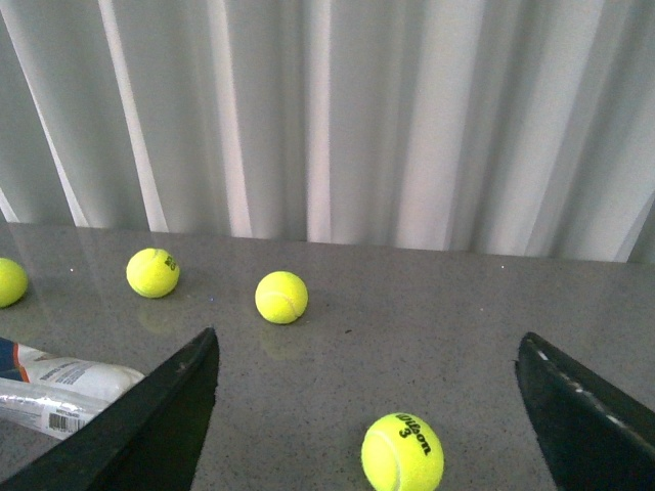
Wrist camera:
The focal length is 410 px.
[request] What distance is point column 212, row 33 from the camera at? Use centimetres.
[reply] 56.8 centimetres from the camera.
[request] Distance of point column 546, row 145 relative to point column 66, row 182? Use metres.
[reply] Roughly 0.790 metres.
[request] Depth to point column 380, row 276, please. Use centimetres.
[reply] Point column 380, row 276 sits about 63.5 centimetres away.
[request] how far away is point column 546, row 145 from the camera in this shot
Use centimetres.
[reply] I'd say 61.6 centimetres.
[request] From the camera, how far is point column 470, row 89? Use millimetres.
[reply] It's about 584 millimetres away.
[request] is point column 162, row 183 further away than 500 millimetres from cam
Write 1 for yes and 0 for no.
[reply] 1
